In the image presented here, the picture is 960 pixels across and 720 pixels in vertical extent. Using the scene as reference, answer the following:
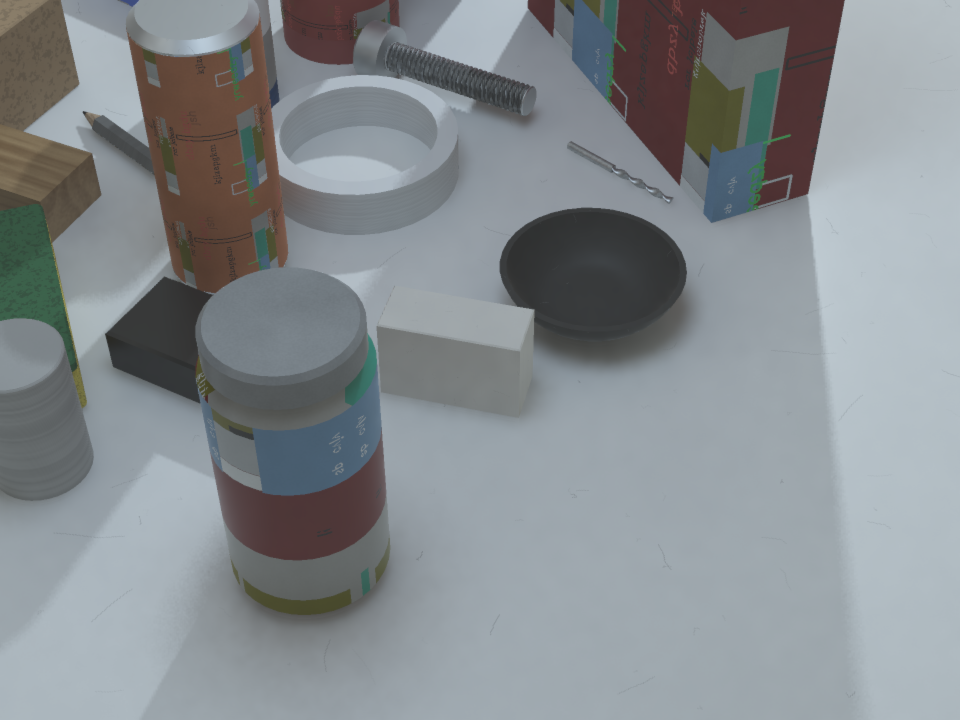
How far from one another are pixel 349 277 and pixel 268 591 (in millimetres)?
189

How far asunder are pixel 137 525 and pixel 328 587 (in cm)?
9.3

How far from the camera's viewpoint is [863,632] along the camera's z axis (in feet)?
1.82

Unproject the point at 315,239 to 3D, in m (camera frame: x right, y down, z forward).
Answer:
(-0.077, -0.056, 0.713)

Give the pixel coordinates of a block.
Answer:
(456,350)

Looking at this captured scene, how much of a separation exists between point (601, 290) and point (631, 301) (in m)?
0.01

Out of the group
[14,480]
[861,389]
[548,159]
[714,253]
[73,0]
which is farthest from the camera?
[73,0]

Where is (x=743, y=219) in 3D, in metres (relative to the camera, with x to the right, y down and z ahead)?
(0.125, -0.066, 0.722)

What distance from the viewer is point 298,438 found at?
19.22 inches

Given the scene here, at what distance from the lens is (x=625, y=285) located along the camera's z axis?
2.242ft

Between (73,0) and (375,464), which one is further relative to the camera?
(73,0)

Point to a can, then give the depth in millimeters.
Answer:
(210,136), 619 millimeters

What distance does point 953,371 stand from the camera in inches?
25.60

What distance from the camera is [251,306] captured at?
49.6 centimetres

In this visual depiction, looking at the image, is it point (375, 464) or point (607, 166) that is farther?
point (607, 166)

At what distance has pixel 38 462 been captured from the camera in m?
0.59

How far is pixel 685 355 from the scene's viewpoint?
658mm

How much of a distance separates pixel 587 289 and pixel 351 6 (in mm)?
219

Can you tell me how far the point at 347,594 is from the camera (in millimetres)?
553
